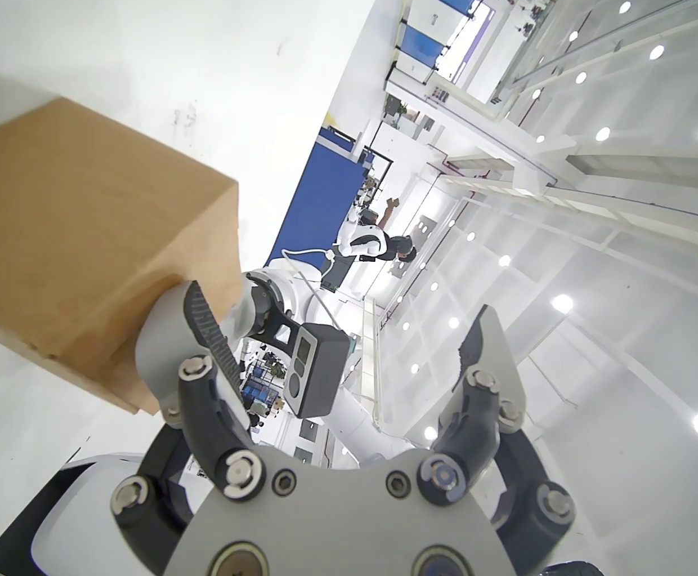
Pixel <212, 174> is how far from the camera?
The depth is 108 millimetres.
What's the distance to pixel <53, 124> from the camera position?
Maybe 88 millimetres.
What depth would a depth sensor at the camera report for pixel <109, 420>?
The depth is 257 millimetres.
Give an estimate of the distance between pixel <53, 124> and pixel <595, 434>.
Just about 9002 millimetres.
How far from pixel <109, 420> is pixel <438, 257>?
The distance is about 9970 millimetres.
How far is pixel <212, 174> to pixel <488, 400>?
126 millimetres or so.
